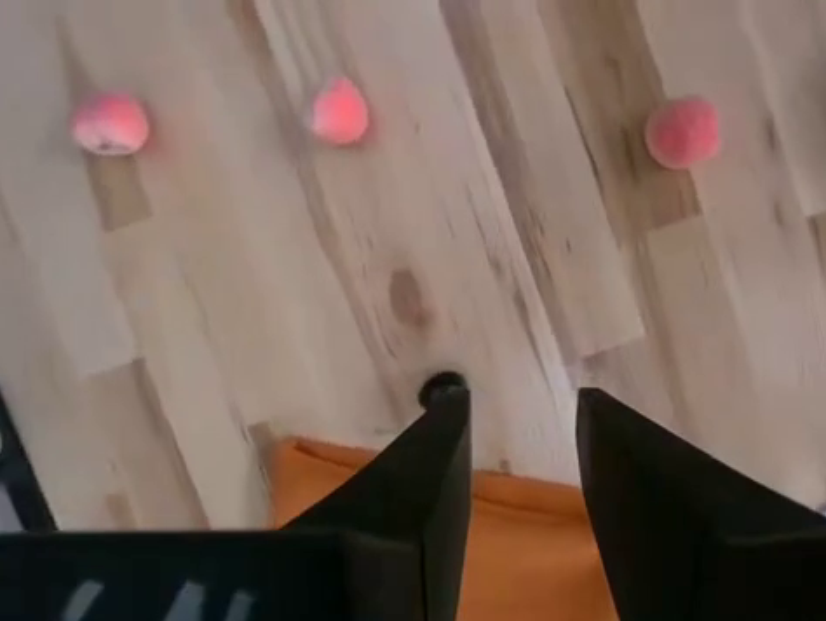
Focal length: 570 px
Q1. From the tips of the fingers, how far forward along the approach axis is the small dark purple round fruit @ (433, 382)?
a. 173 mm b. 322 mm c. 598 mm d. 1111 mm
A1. a

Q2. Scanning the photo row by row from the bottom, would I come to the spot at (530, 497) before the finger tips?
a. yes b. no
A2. a

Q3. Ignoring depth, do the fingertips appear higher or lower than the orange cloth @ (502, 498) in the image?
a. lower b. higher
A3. b

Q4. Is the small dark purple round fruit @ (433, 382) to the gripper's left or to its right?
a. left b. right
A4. a

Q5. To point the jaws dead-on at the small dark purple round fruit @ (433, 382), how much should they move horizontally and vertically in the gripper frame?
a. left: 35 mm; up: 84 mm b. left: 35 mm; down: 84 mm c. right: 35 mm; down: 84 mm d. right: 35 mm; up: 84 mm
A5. b

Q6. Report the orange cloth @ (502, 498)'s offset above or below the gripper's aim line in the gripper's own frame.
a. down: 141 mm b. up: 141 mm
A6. a

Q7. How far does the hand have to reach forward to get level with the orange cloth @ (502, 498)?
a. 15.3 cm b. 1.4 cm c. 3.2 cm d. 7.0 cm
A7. a

